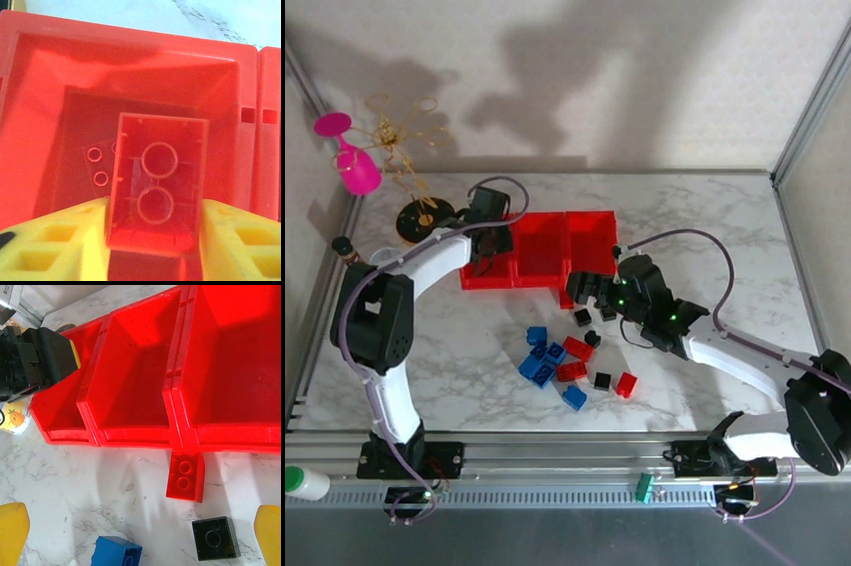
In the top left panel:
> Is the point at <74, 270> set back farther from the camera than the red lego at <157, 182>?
Nope
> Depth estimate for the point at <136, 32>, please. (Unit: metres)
0.105
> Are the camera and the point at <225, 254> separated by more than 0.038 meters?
Yep
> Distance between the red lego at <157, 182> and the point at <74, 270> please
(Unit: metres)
0.037
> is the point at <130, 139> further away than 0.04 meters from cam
Yep
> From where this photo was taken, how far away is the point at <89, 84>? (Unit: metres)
0.156
